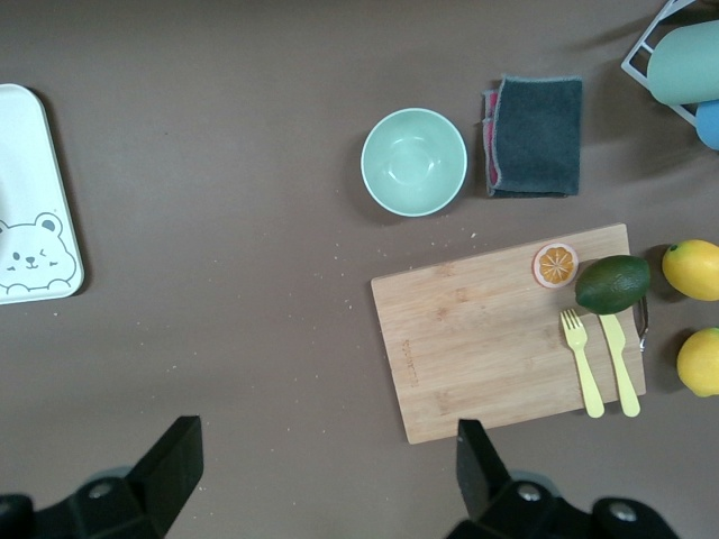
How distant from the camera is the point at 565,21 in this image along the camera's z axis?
0.511 meters

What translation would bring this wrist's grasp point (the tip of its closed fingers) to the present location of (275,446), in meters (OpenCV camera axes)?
(-0.112, 0.188, 0.448)

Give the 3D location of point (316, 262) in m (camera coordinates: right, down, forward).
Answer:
(-0.060, -0.012, 0.565)

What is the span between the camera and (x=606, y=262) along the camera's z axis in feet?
1.665

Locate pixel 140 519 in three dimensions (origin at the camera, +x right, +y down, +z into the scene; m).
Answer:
(-0.047, 0.053, 0.091)

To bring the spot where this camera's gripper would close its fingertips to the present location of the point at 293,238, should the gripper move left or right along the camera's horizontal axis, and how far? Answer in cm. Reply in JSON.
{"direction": "left", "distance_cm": 7.8}

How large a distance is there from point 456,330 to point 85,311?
19.52 inches

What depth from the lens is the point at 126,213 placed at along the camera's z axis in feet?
1.829

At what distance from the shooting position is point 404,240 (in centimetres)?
55.9

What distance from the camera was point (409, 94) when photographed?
52.8cm

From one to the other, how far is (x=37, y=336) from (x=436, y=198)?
56.4 cm

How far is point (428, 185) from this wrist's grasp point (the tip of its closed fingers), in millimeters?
409

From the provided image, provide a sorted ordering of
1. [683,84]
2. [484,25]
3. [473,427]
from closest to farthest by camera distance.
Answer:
[473,427] < [683,84] < [484,25]

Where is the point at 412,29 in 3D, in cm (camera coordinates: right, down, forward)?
(6.0, -28.9, 51.6)

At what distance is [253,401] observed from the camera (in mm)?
601

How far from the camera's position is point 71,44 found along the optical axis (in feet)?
1.714

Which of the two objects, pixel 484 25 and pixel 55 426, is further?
pixel 55 426

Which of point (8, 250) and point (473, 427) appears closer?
point (473, 427)

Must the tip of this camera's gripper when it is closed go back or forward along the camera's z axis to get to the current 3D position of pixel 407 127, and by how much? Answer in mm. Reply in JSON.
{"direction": "forward", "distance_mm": 340}

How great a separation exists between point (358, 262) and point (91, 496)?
18.56 inches

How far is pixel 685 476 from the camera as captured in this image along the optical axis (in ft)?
2.008

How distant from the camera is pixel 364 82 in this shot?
526 millimetres

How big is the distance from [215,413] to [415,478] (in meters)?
0.298

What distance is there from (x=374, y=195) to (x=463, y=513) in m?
0.475

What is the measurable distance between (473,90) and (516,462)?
1.654ft

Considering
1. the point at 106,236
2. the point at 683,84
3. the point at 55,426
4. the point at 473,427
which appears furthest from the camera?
the point at 55,426
